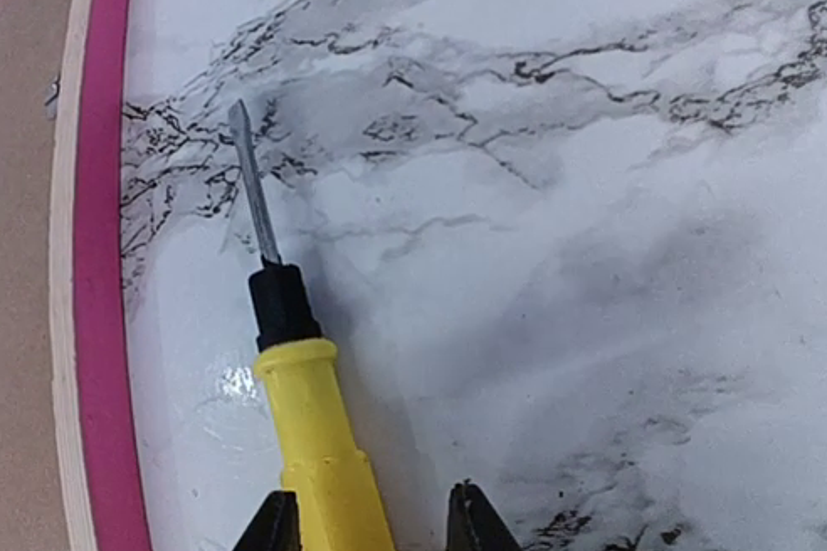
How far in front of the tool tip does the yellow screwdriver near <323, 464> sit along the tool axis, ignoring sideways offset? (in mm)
~15 mm
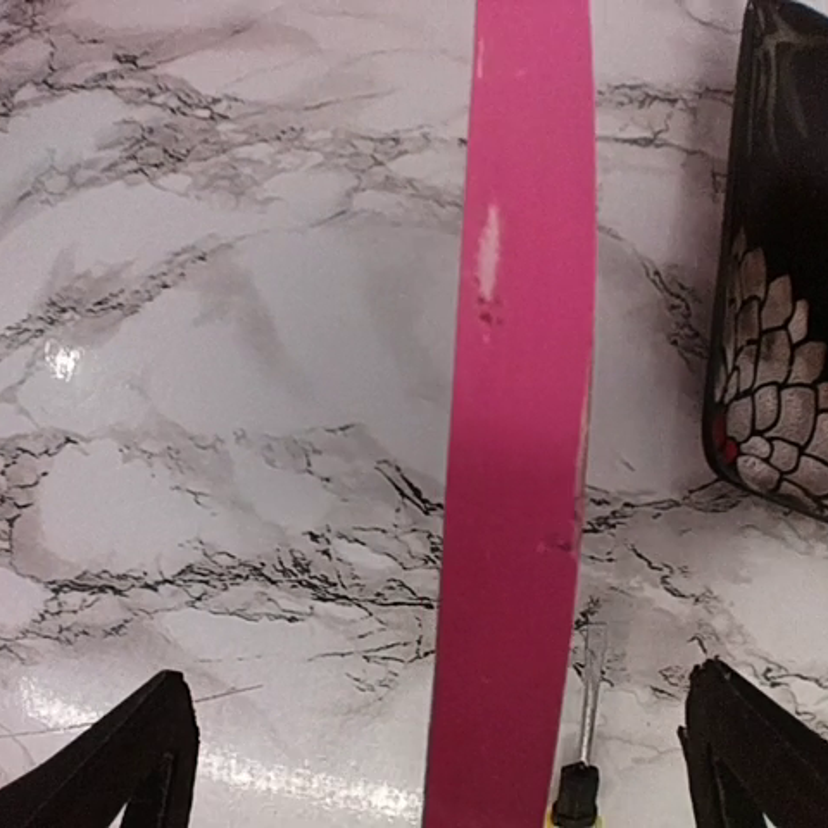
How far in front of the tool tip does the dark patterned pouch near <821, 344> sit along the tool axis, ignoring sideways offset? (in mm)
~96 mm
